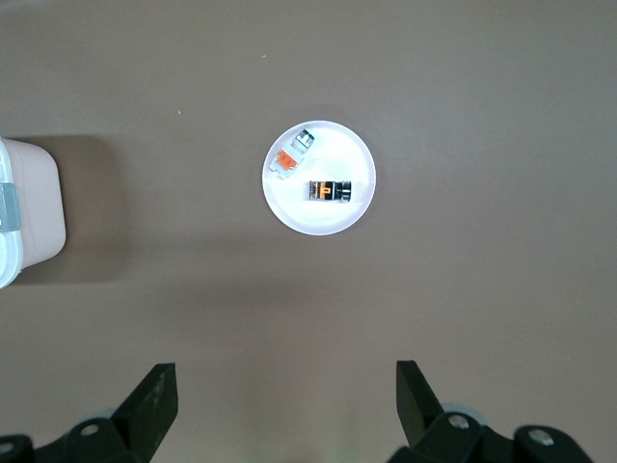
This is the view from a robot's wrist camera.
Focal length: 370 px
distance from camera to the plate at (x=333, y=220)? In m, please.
about 0.623 metres
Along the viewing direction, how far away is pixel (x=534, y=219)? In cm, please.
about 61.3 centimetres
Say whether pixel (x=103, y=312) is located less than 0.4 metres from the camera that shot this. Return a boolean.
false
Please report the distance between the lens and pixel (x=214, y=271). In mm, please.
about 651 millimetres
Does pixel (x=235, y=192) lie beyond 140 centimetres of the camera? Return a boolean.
false
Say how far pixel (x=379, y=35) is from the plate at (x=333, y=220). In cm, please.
about 30.2 centimetres
